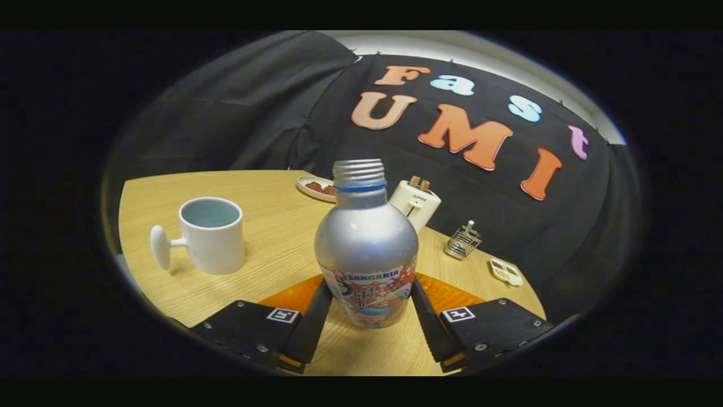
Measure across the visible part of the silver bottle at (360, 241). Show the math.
True size ≈ 6.3 cm
Edge pixels: (315, 235), (418, 250)
Apparent size = sqrt((418 - 315)^2 + (250 - 235)^2) = 104 px
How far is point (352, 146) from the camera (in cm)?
91.0
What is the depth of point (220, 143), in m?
0.54
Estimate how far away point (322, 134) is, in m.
0.93
